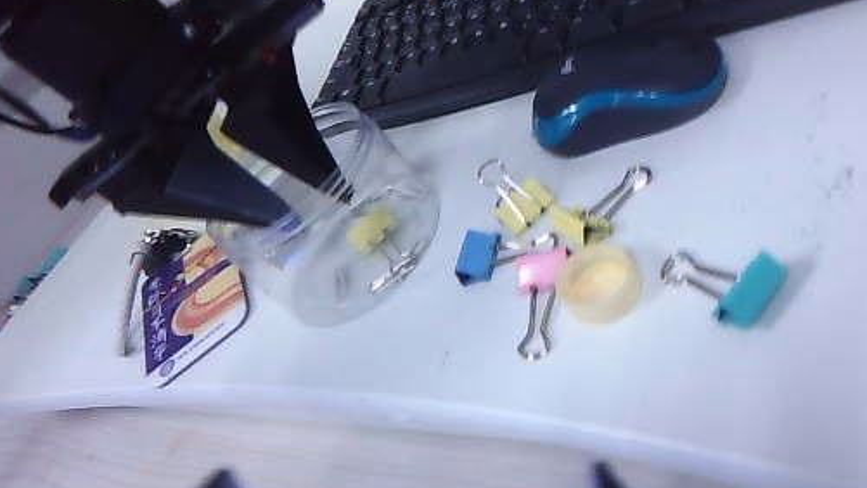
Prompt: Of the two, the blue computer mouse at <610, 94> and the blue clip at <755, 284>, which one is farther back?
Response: blue computer mouse

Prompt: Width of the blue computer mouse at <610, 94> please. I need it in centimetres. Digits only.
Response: 4.4

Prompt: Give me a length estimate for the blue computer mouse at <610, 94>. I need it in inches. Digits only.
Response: 3.7

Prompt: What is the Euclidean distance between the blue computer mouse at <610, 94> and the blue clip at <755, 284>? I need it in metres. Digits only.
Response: 0.124

